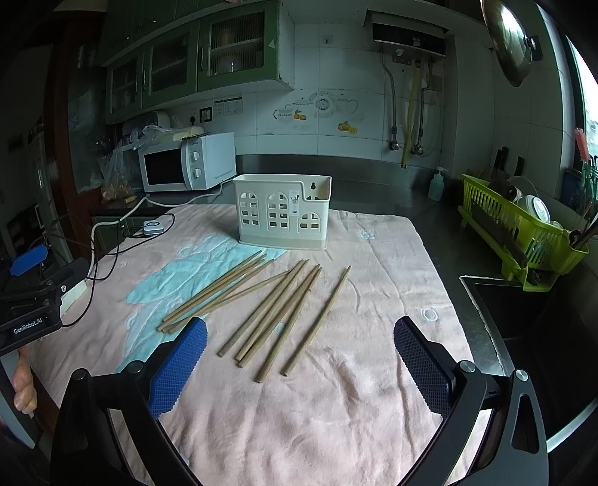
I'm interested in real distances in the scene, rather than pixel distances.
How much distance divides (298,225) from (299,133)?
0.832 meters

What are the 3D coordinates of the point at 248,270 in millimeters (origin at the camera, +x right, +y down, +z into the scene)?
(-90, 29, 412)

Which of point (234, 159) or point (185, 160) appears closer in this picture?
point (185, 160)

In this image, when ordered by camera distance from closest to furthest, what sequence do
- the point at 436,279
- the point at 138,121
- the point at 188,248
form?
the point at 436,279 → the point at 188,248 → the point at 138,121

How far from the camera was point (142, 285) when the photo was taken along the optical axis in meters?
0.361

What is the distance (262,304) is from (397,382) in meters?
0.216

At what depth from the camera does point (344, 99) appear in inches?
36.77

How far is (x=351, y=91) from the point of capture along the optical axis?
0.904 metres

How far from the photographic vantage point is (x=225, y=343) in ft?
0.898

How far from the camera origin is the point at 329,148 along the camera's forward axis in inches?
42.68

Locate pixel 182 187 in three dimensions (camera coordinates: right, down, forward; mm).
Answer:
(-531, -308, 933)

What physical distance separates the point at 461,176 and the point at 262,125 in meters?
1.036

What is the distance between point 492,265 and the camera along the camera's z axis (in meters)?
0.449

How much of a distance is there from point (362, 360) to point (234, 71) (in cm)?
101.5

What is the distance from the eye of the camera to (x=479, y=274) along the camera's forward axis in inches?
16.62

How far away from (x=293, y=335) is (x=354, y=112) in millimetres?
1087

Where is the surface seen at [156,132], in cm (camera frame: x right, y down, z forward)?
(-69.0, -59.4, 84.9)

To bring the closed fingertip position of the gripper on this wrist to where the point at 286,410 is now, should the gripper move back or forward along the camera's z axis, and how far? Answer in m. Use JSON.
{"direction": "forward", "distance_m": 0.068}

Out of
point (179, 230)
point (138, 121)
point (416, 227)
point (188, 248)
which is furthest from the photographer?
point (138, 121)

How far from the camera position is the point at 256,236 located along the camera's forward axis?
48.4cm

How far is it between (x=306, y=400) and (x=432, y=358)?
18.6 centimetres

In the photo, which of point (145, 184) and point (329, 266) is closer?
point (329, 266)

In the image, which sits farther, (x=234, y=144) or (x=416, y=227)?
(x=234, y=144)

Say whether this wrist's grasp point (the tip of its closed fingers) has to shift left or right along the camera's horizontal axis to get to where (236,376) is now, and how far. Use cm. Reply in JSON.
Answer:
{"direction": "left", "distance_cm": 7.3}

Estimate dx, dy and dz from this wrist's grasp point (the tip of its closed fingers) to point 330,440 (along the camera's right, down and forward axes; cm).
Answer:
(3.0, 14.3, 3.7)

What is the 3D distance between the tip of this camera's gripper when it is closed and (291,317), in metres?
0.196

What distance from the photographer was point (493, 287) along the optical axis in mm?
378
